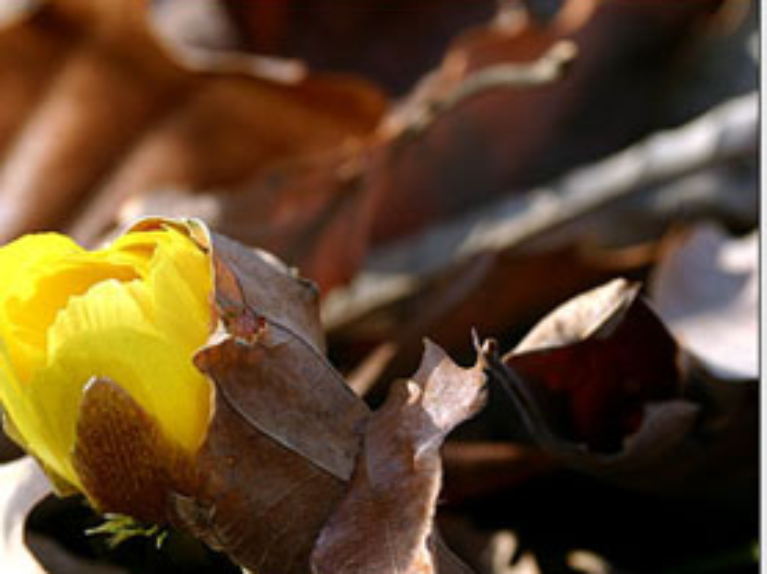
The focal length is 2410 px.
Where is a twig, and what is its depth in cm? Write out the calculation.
Location: (544, 205)
Endpoints: (324, 304), (760, 111)
Apparent size = √((760 − 324)² + (304 − 111)²) = 477 px
Physical size ≈ 6.8 cm
Depth = focal length × physical size ÷ apparent size = 2410 × 6.8 ÷ 477 = 34.4 cm
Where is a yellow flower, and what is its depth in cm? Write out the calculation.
Location: (100, 340)
Endpoints: (64, 235), (133, 514)
Apparent size = √((133 − 64)² + (514 − 235)²) = 287 px
Physical size ≈ 2.7 cm
Depth = focal length × physical size ÷ apparent size = 2410 × 2.7 ÷ 287 = 22.7 cm
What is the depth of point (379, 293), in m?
0.34
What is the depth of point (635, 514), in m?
0.28
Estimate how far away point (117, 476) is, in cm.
23.2
